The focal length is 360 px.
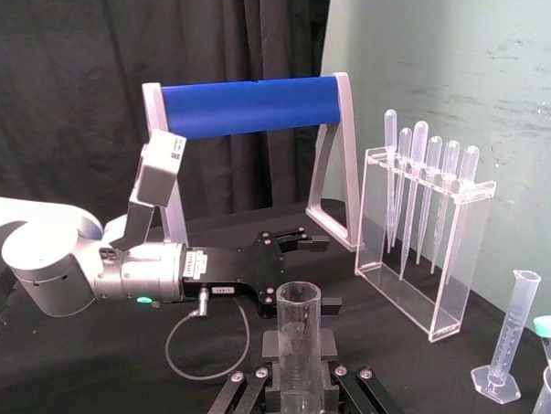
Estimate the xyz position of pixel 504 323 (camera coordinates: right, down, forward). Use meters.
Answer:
(0.209, 0.107, 0.322)

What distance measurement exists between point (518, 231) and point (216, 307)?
0.598 meters

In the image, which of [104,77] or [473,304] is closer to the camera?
[473,304]

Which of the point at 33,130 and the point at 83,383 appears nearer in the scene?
the point at 83,383

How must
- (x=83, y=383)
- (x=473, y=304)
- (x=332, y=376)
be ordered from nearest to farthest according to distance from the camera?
(x=332, y=376) → (x=83, y=383) → (x=473, y=304)

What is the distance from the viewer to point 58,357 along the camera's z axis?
402mm

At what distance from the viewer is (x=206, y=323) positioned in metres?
0.446

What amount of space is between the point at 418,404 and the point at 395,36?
0.886 m

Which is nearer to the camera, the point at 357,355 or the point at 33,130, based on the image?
the point at 357,355

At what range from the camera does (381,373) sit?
36.9 cm

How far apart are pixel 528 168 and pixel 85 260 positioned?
2.384 feet

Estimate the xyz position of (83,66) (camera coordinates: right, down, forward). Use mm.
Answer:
(-540, -396, 1015)

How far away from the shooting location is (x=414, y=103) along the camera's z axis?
0.906 metres

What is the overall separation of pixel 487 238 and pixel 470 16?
0.453 metres

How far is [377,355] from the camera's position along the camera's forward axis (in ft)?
1.279

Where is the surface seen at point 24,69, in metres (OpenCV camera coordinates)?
(-0.695, -0.380, 0.997)

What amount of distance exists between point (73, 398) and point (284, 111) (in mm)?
423

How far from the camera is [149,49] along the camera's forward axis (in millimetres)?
1027

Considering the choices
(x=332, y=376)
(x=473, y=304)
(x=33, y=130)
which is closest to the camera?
(x=332, y=376)

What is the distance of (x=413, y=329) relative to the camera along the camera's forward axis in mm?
424

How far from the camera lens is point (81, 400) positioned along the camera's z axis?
0.350 metres

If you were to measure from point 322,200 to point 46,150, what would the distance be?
0.864m

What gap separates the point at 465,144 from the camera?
30.67 inches
